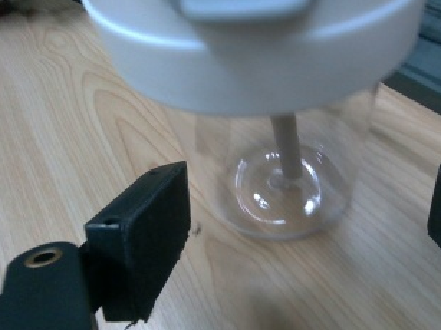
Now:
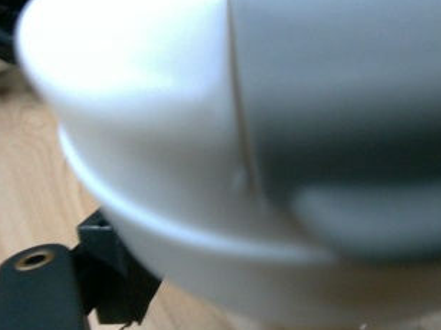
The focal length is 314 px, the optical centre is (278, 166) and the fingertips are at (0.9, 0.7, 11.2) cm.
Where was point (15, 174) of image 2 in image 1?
[41, 84]
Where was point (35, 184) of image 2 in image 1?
[58, 93]
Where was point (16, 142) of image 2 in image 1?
[42, 57]
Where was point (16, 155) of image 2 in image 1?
[43, 68]
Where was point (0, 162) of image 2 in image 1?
[29, 73]
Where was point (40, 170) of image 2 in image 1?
[63, 82]
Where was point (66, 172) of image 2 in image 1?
[84, 86]
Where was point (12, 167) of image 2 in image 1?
[39, 77]
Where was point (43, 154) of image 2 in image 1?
[65, 69]
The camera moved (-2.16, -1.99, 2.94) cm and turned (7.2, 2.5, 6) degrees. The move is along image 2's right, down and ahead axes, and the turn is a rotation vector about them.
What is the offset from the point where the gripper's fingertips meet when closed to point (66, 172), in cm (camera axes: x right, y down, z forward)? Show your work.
Match in image 1: (84, 86)
Lens distortion: small, but there's too little parallax to triangulate reliably
Depth ≈ 20.5 cm
Right of the camera ≈ -14.0 cm
Down from the camera ≈ 0.5 cm
Offset = (right, down, depth) − fingertips = (-14.0, 0.5, 20.5) − (0.9, 0.7, 11.2) = (-14.9, -0.2, 9.3) cm
Is that point where the fingertips would close? no
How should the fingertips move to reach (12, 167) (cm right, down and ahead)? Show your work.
Match in image 1: (39, 77)
Lens distortion: small
With the camera's turn undone = (39, 77) rotated by (-7.2, -2.5, -6) degrees = (16, 142)
Parallax in y = 142 − 167 = -25 px
Pixels from centre = 142 − 166 = -24 px
Depth = (focal length × move down − pixels from centre × move ahead) ÷ parallax = (314 × (-1.99) − (-24) × 2.94) ÷ (-25) = (-624.86 − (-70.56)) ÷ (-25) = -554.3 ÷ (-25) = 22.2 cm
Right of the camera ≈ -19.1 cm
Down from the camera ≈ 0.1 cm
Offset = (right, down, depth) − fingertips = (-19.1, 0.1, 22.2) − (0.9, 0.7, 11.2) = (-20.0, -0.6, 11.0) cm
Is that point where the fingertips would close? no
